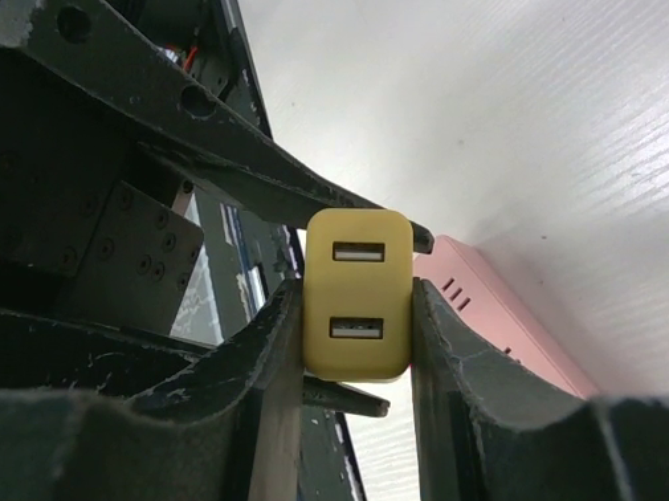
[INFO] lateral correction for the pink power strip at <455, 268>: right
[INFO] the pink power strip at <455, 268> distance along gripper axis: 6.9 centimetres
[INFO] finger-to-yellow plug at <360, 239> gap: 1.8 centimetres
